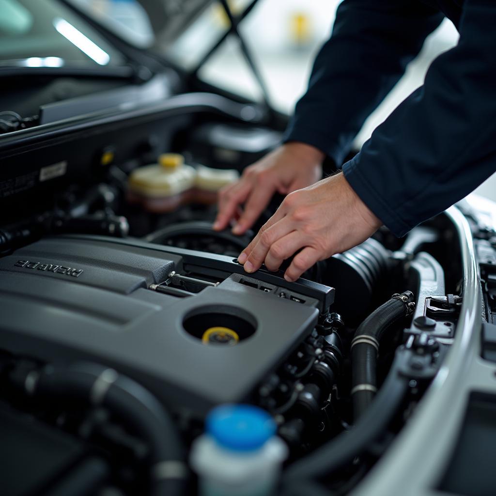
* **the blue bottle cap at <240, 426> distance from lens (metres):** 0.78
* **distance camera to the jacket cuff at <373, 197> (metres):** 1.09
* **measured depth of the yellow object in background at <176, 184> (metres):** 1.62
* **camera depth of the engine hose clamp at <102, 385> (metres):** 0.86
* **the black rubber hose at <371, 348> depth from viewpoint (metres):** 1.06
